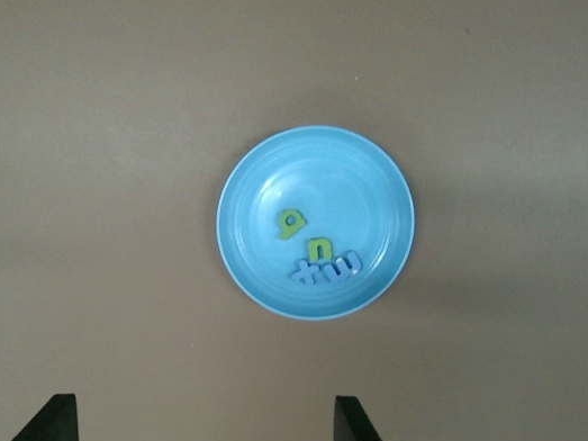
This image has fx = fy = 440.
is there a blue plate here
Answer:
Yes
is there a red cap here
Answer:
No
